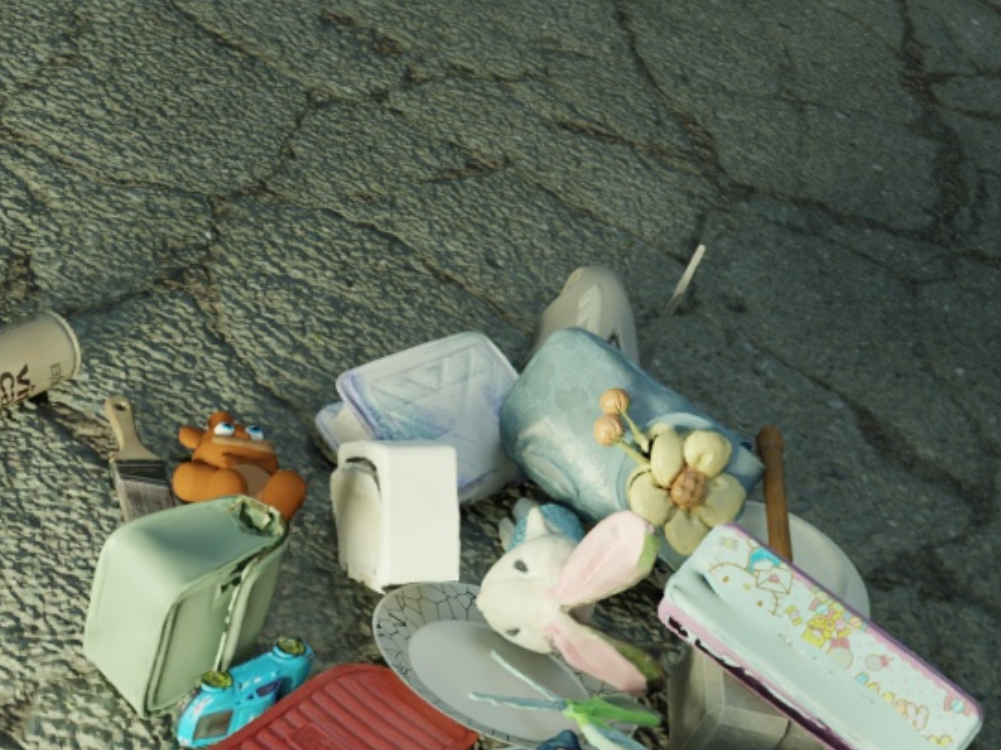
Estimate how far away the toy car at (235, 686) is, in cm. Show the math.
Edges: (174, 737), (306, 643)
True size ≈ 9.9 cm
Size in the image = √((306 − 174)² + (737 − 643)²) = 162 px
Focal length ≈ 1690 px
Distance = focal length × true size ÷ size in the image = 1690 × 9.9 ÷ 162 = 103.3 cm
